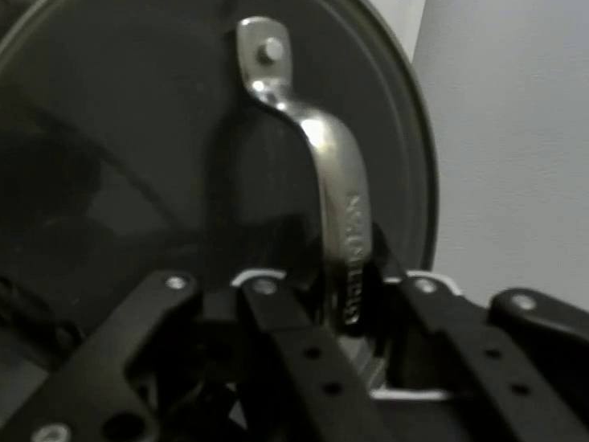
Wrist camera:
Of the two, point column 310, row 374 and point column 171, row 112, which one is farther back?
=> Point column 171, row 112 is the more distant one.
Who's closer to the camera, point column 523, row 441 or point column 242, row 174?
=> Should be point column 523, row 441.
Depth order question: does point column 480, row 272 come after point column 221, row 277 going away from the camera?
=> Yep.
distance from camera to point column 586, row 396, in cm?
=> Its depth is about 11.5 centimeters.
